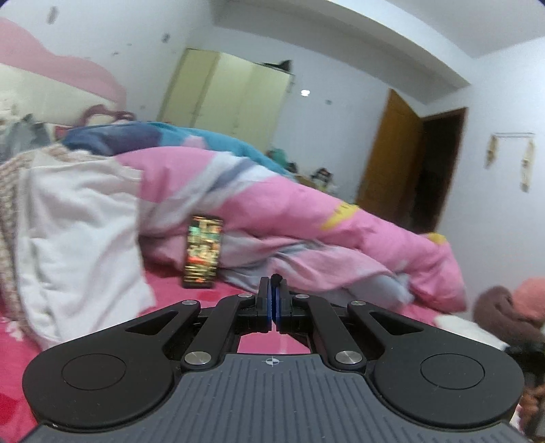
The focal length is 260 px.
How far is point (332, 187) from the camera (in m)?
2.412
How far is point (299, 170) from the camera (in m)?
2.539
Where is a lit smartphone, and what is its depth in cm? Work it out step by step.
Position in the image: (203, 252)
Endpoints: (197, 288), (207, 217)
Span in pixels = sqrt((207 - 197)**2 + (288 - 217)**2) = 72 px
Actual span ~ 14.9 cm
Distance from the camera = focal length * actual span / span in pixels = 260 * 14.9 / 72 = 53.8 cm
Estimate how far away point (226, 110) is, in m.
1.990
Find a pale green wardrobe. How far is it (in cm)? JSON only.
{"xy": [232, 99], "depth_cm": 197.8}
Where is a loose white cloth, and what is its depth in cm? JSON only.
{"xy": [78, 232], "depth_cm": 27.9}
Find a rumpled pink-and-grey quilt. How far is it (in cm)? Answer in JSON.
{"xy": [307, 211], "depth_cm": 59.9}
